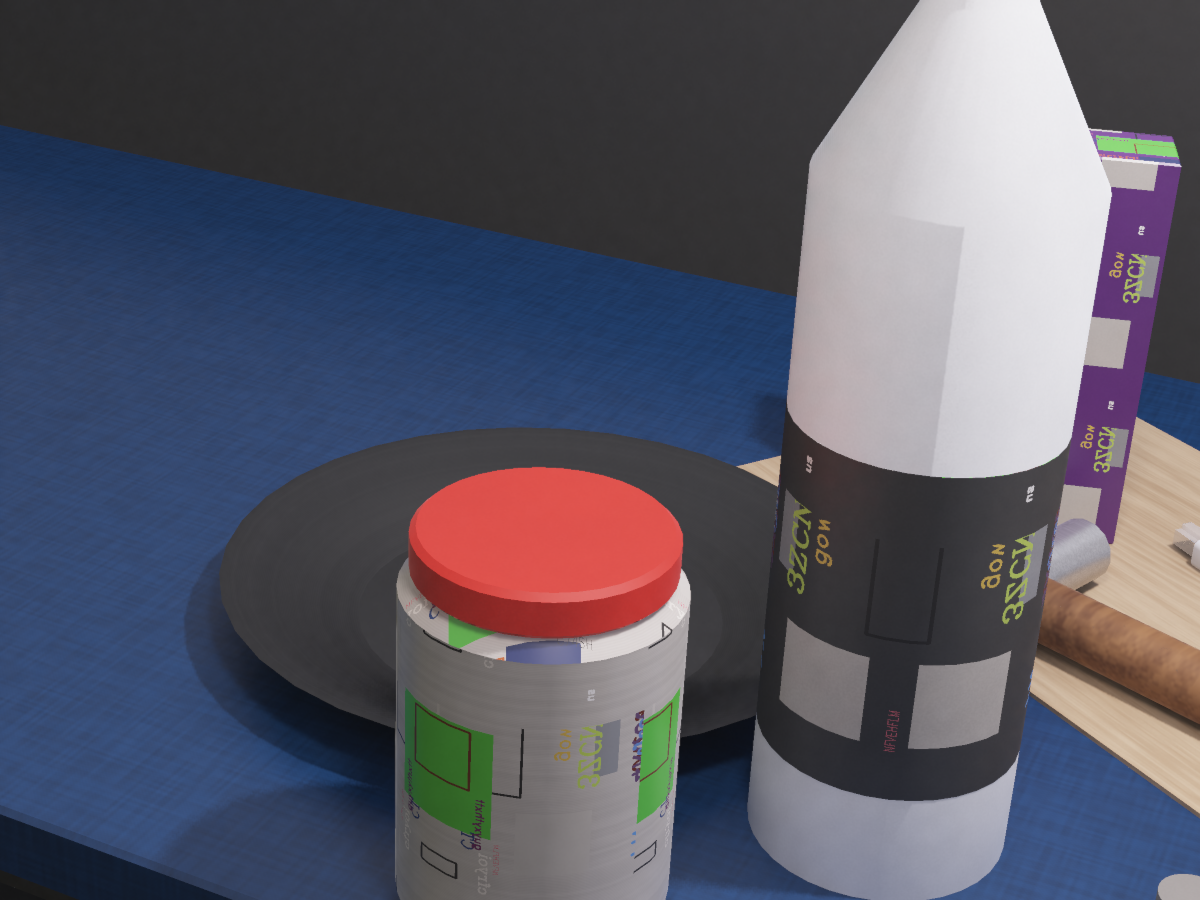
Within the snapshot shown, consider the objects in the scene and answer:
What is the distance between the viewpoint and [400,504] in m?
0.877

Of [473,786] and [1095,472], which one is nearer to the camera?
[473,786]

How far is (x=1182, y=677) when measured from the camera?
0.762m

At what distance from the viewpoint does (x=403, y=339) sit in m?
1.061

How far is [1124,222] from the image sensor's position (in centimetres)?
83.2

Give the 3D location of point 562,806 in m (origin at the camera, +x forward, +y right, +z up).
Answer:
(0.602, -0.011, -0.104)

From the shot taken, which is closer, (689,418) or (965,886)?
(965,886)

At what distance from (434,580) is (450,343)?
1.579ft

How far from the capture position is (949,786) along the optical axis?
655 mm

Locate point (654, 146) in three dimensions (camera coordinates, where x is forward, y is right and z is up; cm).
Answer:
(127.6, 3.4, 18.7)

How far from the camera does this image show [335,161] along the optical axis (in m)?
1.383

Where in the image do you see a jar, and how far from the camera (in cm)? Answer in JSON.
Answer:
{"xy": [538, 690], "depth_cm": 58.3}

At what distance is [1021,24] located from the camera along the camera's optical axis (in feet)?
1.880

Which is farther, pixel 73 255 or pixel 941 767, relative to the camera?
pixel 73 255

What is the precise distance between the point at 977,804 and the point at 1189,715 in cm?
14.0

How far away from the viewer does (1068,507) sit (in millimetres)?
890

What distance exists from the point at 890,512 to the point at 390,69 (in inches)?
31.60

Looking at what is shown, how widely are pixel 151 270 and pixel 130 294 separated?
0.116 ft
